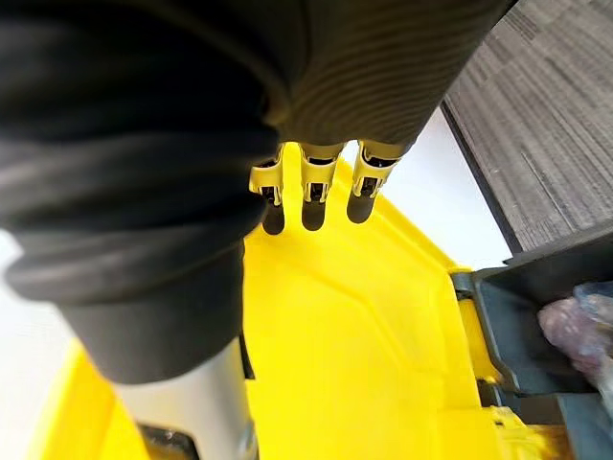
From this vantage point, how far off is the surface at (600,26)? about 22.6 in
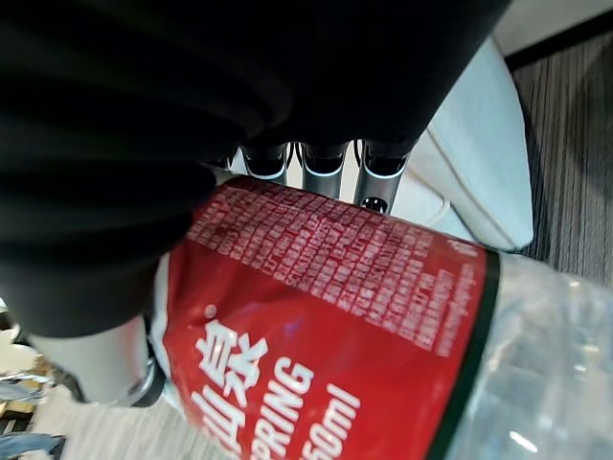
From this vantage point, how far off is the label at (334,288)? about 2.9 in
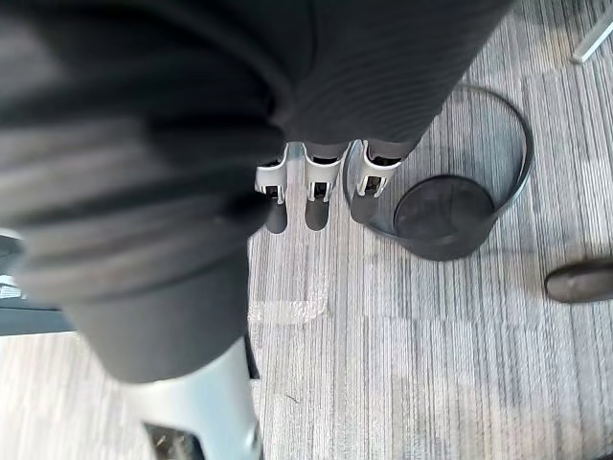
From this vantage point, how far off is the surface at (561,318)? about 18.1 in
